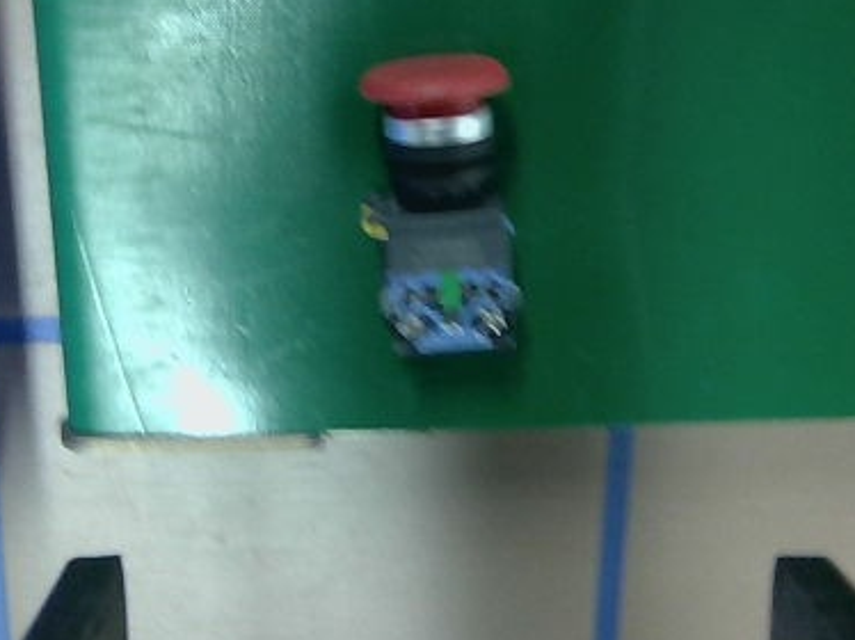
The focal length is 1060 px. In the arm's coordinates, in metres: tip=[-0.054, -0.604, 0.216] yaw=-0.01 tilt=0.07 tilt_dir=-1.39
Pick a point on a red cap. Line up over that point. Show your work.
Red cap: at (424, 88)
Going straight down, the gripper lands at: (417, 311)
Gap right in the image ≈ 0.002 m
Gap up in the image ≈ 0.064 m
Image right, in the arm's axes = (cos(yaw), sin(yaw)) = (cos(-0.01), sin(-0.01)) = (1.000, -0.010)
Image up, in the arm's axes = (-sin(yaw), cos(yaw)) = (0.010, 1.000)
Move = gap right × image right + gap up × image up = 0.002 × (1.000, -0.010) + 0.064 × (0.010, 1.000) = (0.003, 0.064) m
Goal = tip + move = (-0.054, -0.604) + (0.003, 0.064) = (-0.051, -0.540) m
Distance to move = √(0.003² + 0.064²) = 0.064 m
Lined up before moving (within 0.02 m)? 0.064 ≥ 0.02, so no
